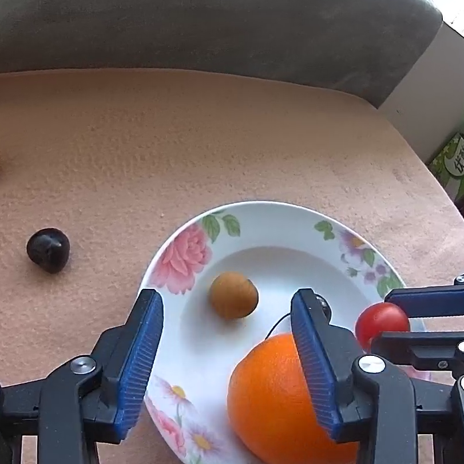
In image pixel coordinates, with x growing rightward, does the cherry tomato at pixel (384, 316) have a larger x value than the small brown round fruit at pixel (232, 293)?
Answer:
yes
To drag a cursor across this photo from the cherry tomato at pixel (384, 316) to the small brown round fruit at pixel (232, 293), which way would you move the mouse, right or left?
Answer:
left
